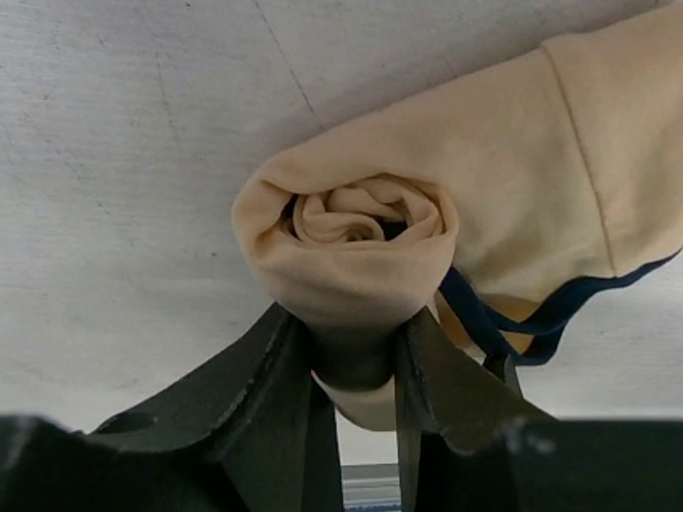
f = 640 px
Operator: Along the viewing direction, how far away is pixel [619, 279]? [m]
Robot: 0.152 m
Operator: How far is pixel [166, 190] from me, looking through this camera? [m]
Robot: 0.130 m
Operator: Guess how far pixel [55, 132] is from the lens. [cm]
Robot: 11.4 cm
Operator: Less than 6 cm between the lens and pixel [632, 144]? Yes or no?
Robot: no
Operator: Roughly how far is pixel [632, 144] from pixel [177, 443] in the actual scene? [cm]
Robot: 9.5 cm
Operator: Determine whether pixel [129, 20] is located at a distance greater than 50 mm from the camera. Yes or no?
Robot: yes
